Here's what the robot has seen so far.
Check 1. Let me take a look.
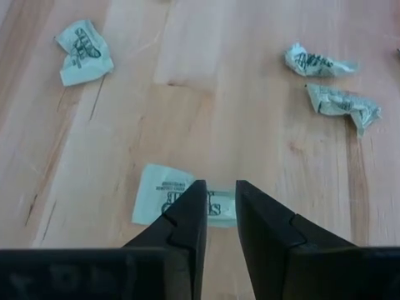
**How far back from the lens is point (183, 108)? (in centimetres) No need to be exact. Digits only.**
18

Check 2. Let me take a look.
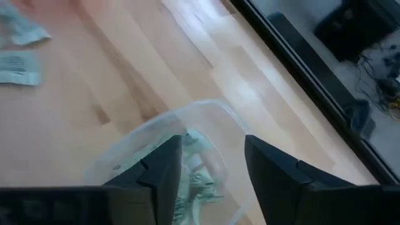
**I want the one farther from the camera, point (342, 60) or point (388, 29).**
point (342, 60)

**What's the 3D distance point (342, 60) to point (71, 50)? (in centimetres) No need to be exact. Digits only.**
254

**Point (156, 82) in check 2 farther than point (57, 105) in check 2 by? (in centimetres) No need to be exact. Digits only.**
5

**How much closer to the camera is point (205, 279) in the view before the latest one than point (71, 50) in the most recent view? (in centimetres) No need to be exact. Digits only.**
6

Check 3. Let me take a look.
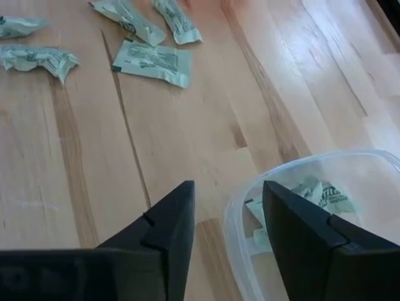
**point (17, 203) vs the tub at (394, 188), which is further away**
tub at (394, 188)

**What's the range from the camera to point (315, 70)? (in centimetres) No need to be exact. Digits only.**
27

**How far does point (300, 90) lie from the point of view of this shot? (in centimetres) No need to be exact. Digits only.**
25

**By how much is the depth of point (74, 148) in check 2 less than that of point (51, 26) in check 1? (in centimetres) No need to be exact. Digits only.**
3

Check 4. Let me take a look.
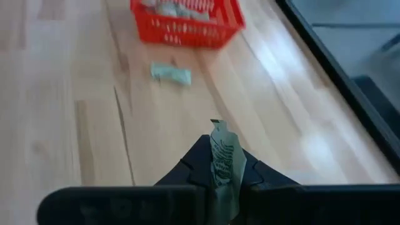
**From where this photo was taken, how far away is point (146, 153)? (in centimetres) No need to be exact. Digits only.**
22

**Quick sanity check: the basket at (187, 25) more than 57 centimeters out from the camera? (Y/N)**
N

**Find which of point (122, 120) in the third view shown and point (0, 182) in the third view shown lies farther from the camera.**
point (122, 120) in the third view shown

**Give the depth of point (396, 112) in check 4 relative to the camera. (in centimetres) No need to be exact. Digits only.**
172

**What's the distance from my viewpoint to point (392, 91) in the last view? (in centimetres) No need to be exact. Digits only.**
185

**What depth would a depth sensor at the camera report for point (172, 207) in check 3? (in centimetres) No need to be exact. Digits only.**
8

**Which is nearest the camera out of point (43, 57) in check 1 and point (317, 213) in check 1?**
point (317, 213) in check 1

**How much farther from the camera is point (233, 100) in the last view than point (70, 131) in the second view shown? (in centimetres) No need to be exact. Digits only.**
11

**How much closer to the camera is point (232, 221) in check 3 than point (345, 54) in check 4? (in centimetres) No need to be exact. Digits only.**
177

